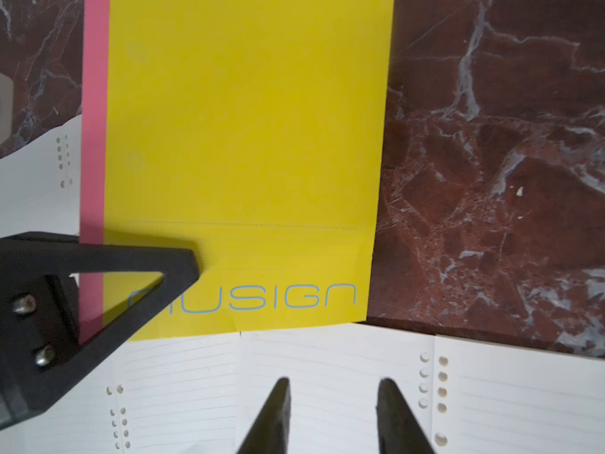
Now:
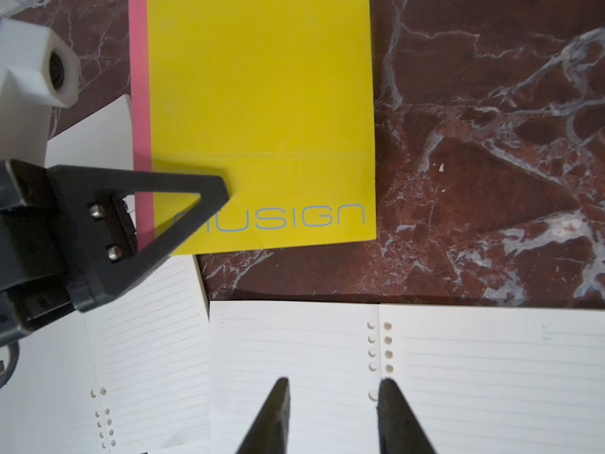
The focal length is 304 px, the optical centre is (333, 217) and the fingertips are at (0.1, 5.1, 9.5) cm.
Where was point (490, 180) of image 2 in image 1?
[578, 212]
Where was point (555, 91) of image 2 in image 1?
out of view
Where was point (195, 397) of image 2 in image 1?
[219, 409]
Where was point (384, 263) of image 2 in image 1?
[442, 290]
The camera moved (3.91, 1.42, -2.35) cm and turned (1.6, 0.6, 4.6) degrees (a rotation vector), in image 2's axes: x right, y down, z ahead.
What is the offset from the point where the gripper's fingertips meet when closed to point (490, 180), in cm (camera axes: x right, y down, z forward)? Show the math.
Same point in image 1: (578, 212)
Lens distortion: small
Corrected for the turn = (578, 212) rotated by (-1.6, -0.6, -4.6) degrees = (572, 201)
Disparity in x = 572 - 490 = 82 px
Pixels from centre = 572 - 333 = 239 px
Depth = (focal length * move right - pixels from centre * move ahead) / disparity = (304 * 3.91 - 239 * (-2.35)) / 82 = (1188.64 - (-561.65)) / 82 = 1750.29 / 82 = 21.3 cm
Right of the camera ~ 11.0 cm
Down from the camera ~ -2.4 cm
Offset = (right, down, depth) - fingertips = (11.0, -2.4, 21.3) - (0.1, 5.1, 9.5) = (10.9, -7.5, 11.8) cm
Is that point where the fingertips would close? no
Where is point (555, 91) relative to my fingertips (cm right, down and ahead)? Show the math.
Same point in image 1: out of view, so can't triangulate
Estimated depth ~ 20.3 cm
Right of the camera ~ 14.9 cm
Down from the camera ~ -7.9 cm
Offset = (right, down, depth) - fingertips = (14.9, -7.9, 20.3) - (0.1, 5.1, 9.5) = (14.8, -13.0, 10.8) cm
Is that point where the fingertips would close? no
